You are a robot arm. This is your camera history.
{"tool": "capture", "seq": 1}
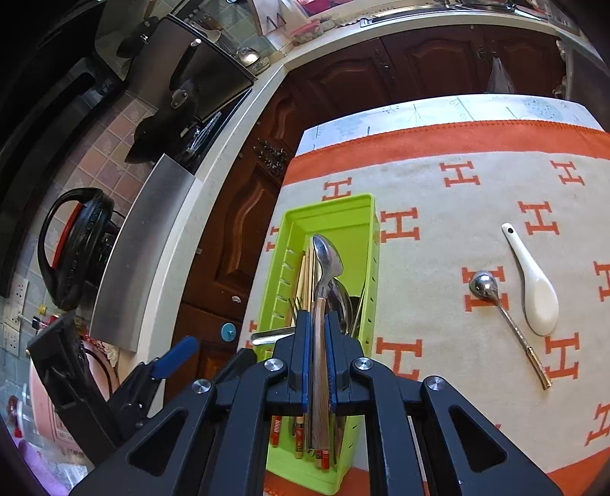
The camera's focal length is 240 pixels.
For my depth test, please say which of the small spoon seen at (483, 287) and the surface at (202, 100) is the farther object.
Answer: The surface at (202, 100)
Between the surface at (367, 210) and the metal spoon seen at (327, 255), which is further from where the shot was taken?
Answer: The surface at (367, 210)
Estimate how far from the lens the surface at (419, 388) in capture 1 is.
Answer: 6.7cm
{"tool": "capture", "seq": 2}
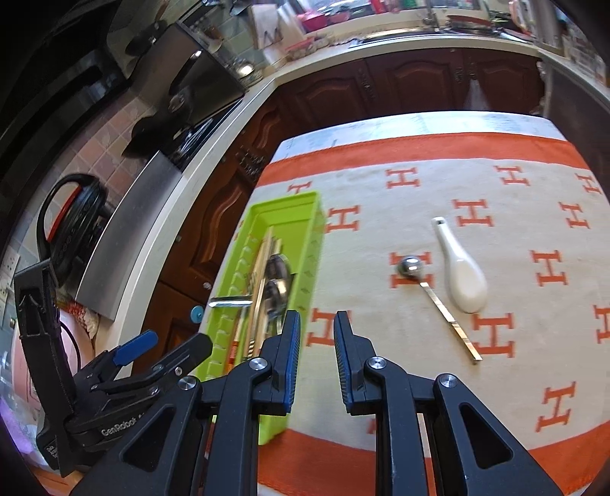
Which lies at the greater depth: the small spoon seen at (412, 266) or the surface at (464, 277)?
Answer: The small spoon seen at (412, 266)
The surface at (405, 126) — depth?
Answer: 38.1cm
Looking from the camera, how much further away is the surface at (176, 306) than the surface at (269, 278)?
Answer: 12.5cm
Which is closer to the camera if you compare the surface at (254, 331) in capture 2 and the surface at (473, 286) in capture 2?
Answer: The surface at (473, 286) in capture 2
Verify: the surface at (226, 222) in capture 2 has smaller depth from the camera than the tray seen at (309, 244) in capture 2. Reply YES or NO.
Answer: NO
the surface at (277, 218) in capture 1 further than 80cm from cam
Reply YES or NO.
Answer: NO
